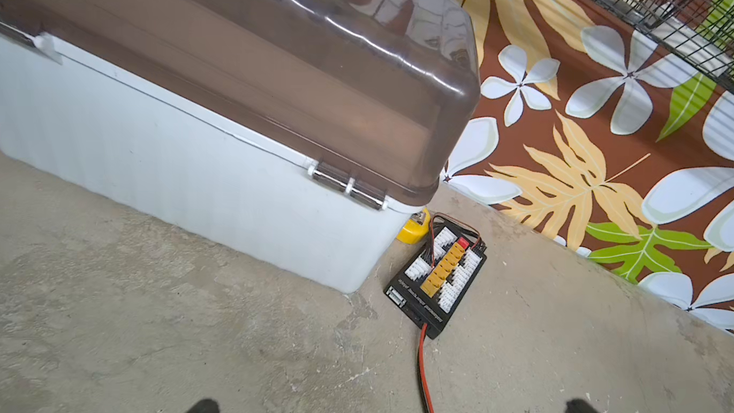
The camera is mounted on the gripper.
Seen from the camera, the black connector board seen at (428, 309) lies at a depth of 355 millimeters.
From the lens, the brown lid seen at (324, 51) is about 199 millimeters away.
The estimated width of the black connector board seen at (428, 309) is 68 millimeters.
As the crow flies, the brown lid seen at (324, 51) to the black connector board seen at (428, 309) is 243 millimeters.
